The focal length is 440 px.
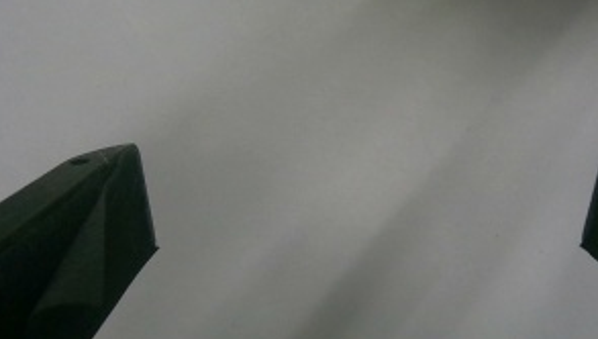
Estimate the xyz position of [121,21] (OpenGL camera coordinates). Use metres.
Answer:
(-0.060, 0.050, -0.160)

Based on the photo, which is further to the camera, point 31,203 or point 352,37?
point 352,37

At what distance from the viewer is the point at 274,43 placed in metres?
0.16

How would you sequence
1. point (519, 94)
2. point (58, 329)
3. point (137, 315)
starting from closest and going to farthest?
point (58, 329), point (137, 315), point (519, 94)

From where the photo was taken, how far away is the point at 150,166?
147 mm

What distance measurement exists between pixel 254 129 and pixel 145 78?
4.0 centimetres

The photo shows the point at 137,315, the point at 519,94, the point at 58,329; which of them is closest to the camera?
the point at 58,329

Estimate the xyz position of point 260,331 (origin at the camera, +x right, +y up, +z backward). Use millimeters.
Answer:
(-11, -49, -133)

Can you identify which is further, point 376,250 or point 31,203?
point 376,250

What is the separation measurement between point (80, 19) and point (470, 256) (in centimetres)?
15.3

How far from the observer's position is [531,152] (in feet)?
0.49

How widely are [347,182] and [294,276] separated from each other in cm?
3.5

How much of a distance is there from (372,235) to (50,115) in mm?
110

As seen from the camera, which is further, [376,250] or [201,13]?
[201,13]

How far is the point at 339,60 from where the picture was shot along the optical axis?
0.517 feet

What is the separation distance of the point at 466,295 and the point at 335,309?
0.04 meters

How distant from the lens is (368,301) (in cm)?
13.5

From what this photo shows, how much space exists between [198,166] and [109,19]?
61mm

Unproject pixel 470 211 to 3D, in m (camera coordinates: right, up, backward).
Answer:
(0.058, -0.014, -0.143)

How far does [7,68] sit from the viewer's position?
155 millimetres

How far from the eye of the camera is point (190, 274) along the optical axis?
5.42 inches

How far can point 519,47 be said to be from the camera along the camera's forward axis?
160mm

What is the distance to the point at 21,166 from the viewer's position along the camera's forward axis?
0.15 meters
